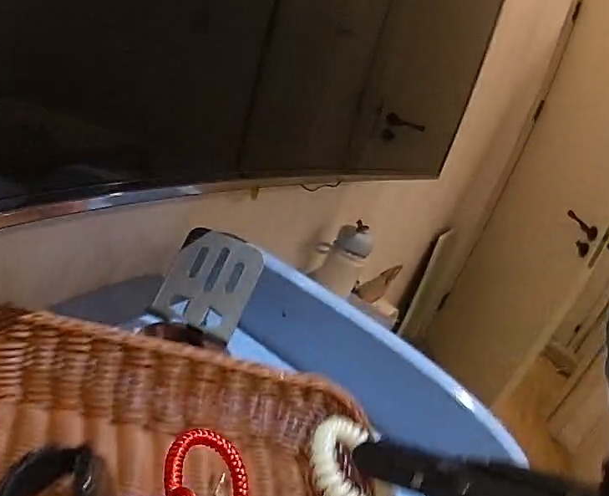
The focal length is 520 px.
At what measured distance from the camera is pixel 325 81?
444 mm

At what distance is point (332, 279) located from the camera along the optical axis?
92.5 cm

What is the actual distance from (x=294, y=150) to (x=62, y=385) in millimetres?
278

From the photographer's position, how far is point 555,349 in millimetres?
3150

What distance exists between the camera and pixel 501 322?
1937mm

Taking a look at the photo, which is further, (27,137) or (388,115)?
(388,115)

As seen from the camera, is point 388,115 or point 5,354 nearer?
point 5,354

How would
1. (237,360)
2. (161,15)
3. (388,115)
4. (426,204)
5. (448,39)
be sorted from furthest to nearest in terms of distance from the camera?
(426,204) → (448,39) → (388,115) → (237,360) → (161,15)

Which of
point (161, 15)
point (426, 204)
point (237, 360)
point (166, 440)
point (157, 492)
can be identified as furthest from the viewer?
point (426, 204)

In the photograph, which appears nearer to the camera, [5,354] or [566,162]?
[5,354]

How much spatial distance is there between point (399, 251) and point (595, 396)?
145.0 cm

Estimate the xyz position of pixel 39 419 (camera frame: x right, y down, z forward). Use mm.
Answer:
(-176, 110, 296)

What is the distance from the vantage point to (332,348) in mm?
482

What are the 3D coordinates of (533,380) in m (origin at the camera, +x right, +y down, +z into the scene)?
(1.360, 0.666, 2.731)

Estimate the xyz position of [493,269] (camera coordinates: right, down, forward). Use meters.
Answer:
(0.813, 0.052, 2.121)

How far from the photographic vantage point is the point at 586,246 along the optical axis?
62.19 inches

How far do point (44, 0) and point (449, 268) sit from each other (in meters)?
2.271

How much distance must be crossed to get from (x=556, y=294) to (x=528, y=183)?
1.873 feet

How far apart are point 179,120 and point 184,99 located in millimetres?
15

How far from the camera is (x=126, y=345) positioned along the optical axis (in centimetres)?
32.6

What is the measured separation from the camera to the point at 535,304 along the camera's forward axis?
1767mm

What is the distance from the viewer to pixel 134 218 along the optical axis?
485 mm

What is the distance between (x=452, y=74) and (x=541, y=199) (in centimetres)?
135.5
